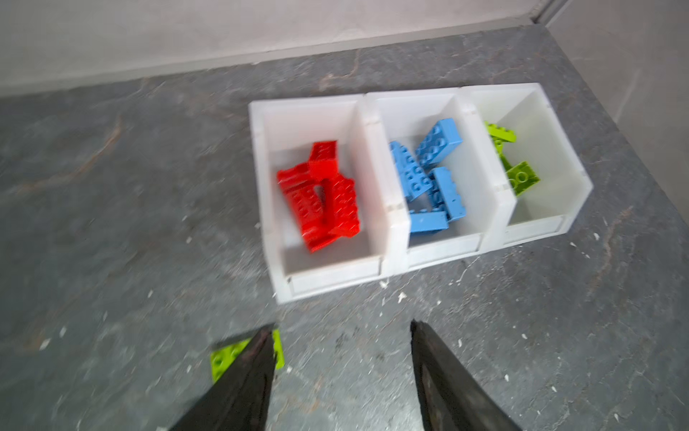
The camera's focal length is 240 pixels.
Tell me the distance from the viewpoint to the point at (483, 190). Reply in plain English.
I'd say 0.263 meters.
Find any green bricks and give the pixel. Not visible? Then just say absent.
(521, 177)
